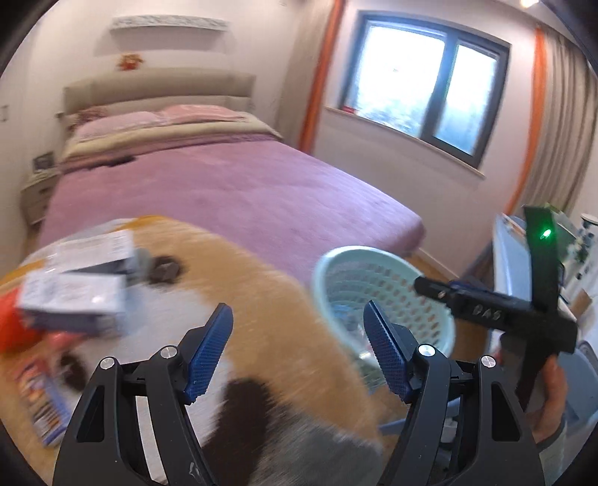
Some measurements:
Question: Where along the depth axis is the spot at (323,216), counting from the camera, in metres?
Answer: 0.882 metres

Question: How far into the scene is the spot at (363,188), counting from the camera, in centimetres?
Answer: 128.5 centimetres

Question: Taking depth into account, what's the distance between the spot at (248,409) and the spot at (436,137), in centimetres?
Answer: 210.6 centimetres

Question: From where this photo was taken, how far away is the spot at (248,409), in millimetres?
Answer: 162 millimetres

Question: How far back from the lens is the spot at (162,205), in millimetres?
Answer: 714 millimetres

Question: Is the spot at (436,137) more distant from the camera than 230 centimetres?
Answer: No

